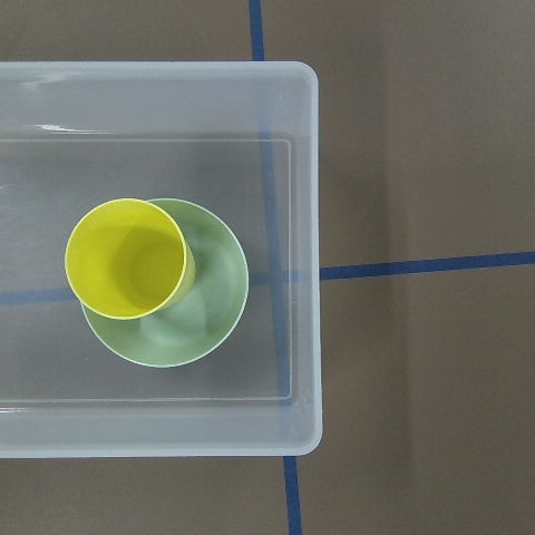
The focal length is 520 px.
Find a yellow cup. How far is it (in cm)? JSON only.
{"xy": [128, 255], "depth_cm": 40.1}
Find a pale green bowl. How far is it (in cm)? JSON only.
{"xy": [173, 337], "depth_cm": 40.7}
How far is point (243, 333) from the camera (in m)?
0.413
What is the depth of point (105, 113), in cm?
39.1
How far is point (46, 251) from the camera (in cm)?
41.6
